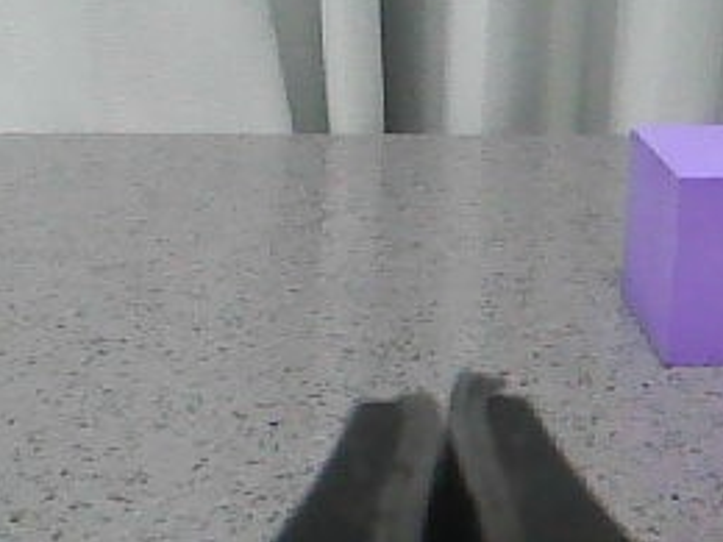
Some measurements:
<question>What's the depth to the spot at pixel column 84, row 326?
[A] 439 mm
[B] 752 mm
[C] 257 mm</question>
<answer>[A]</answer>
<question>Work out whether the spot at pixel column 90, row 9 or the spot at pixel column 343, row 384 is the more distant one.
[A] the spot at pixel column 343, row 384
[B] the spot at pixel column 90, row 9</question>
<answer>[B]</answer>
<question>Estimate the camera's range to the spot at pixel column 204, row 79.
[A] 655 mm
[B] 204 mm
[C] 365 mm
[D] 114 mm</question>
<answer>[A]</answer>
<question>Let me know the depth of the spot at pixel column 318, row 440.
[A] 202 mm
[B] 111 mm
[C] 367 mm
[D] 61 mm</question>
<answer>[C]</answer>
